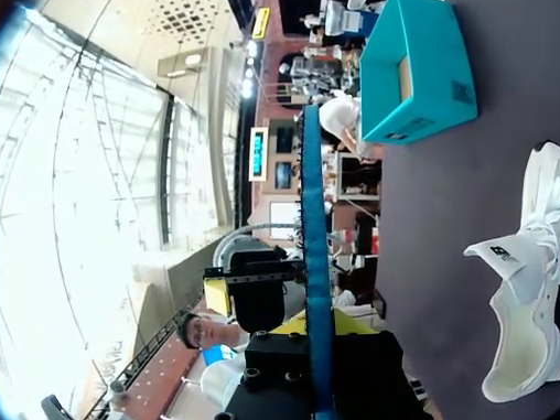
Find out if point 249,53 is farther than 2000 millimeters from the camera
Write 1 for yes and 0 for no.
1
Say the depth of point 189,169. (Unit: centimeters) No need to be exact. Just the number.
598
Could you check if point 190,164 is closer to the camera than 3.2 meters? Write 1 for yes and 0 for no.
0
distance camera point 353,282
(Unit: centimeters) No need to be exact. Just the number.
273
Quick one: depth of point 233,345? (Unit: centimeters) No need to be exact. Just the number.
97
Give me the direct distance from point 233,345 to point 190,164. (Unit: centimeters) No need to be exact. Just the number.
581
